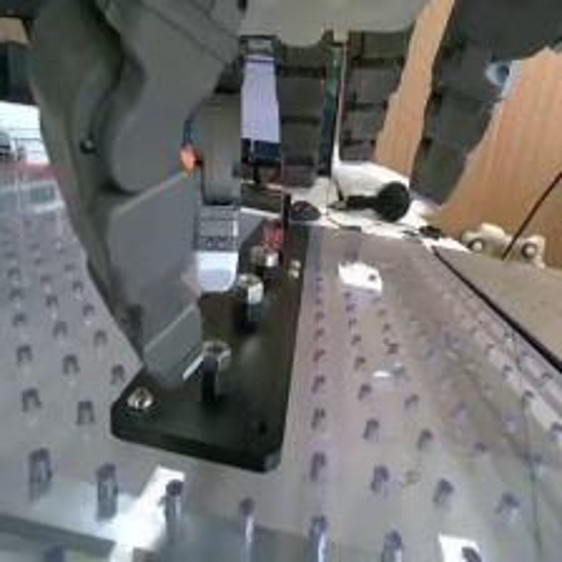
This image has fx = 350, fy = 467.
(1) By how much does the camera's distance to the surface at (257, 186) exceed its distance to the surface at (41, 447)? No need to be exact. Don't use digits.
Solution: One thousand one hundred twelve millimetres.
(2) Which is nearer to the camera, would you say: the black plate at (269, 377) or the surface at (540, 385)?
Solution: The black plate at (269, 377).
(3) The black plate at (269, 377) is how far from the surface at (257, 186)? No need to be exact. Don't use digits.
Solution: One thousand one hundred twelve millimetres.
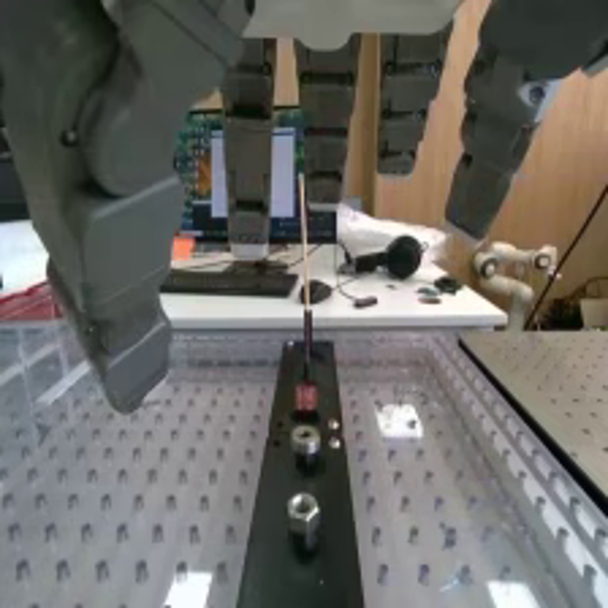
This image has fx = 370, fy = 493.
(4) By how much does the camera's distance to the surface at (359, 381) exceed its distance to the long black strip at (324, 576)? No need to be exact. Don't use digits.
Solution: Two hundred seventeen millimetres.
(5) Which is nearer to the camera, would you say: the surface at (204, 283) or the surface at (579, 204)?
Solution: The surface at (204, 283).
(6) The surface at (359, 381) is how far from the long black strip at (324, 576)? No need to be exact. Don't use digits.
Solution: Two hundred twenty-eight millimetres.
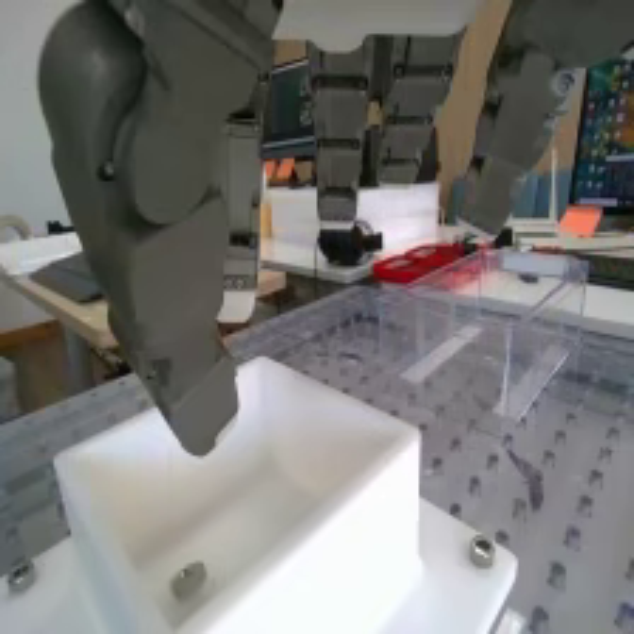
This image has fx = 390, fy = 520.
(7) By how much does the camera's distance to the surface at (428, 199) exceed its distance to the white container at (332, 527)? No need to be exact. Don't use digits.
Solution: One thousand two hundred thirty millimetres.
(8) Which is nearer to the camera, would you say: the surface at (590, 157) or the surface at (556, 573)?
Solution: The surface at (556, 573).
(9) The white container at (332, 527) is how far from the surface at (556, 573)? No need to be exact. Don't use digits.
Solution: One hundred nineteen millimetres.
